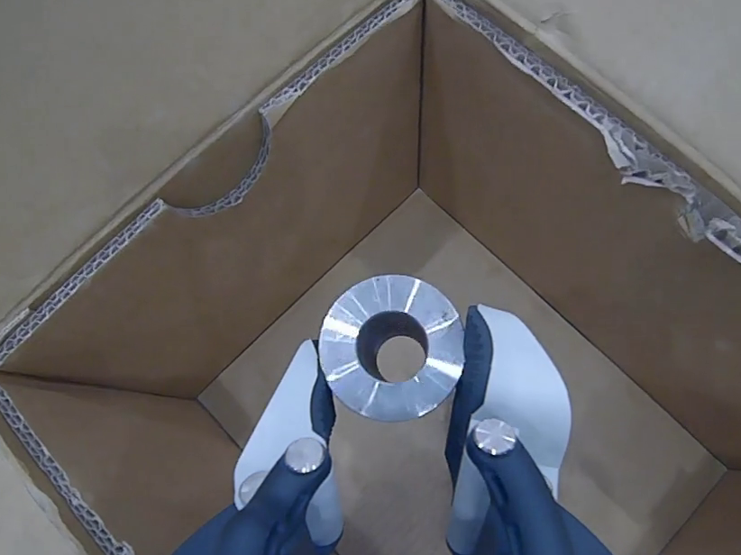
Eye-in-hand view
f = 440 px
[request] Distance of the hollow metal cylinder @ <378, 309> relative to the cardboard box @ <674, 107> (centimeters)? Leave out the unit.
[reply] 13.6
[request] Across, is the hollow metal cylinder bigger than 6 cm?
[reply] no
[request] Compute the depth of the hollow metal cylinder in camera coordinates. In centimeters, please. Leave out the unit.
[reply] 11.6
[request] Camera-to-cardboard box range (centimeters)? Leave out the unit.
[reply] 15.2
